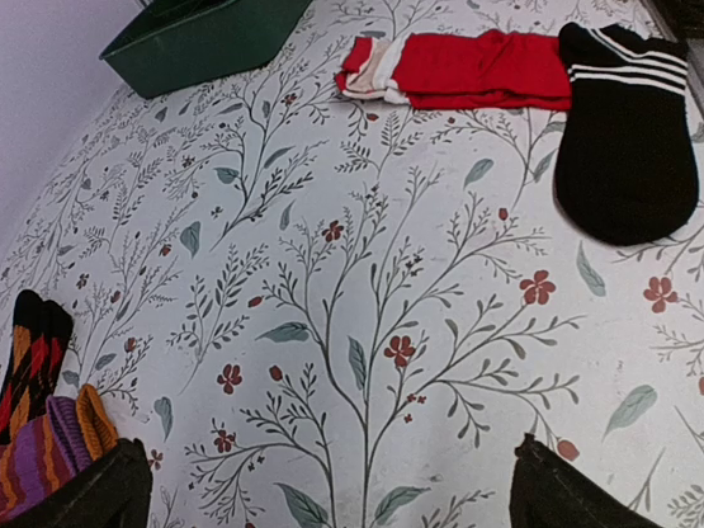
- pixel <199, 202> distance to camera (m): 0.320
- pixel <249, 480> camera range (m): 0.192
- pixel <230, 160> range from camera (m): 0.335
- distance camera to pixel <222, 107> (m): 0.390
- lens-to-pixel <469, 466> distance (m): 0.165
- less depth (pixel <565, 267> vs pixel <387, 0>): pixel <565, 267>
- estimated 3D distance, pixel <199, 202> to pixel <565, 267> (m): 0.260
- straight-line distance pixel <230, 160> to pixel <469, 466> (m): 0.282
